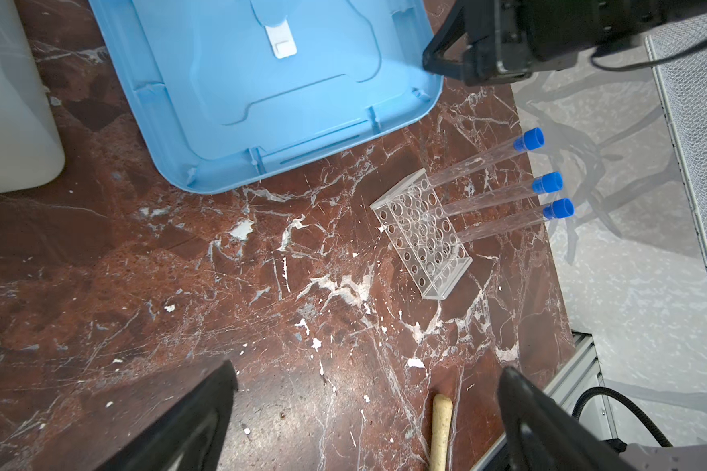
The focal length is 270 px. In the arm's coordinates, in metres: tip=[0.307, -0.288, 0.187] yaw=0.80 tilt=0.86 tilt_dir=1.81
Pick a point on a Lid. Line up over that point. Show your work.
Lid: at (266, 78)
Going straight down, the gripper lands at: (256, 331)
Error right in the picture ≈ -0.021 m (as if seen from straight overhead; perspective puts the point's pixel right of the landing spot)
Error up in the picture ≈ 0.193 m
Picture right, in the arm's axes = (cos(yaw), sin(yaw)) = (cos(0.80), sin(0.80)) = (0.697, 0.717)
Picture up, in the arm's axes = (-sin(yaw), cos(yaw)) = (-0.717, 0.697)
Move = error right · picture right + error up · picture up = -0.021 · (0.697, 0.717) + 0.193 · (-0.717, 0.697) = (-0.153, 0.119) m
Goal = tip + move = (0.307, -0.288) + (-0.153, 0.119) = (0.154, -0.169) m
Length of the move = √((-0.153)² + 0.119²) = 0.194 m
Lined up already (within 0.02 m)? 0.194 ≥ 0.02, so no
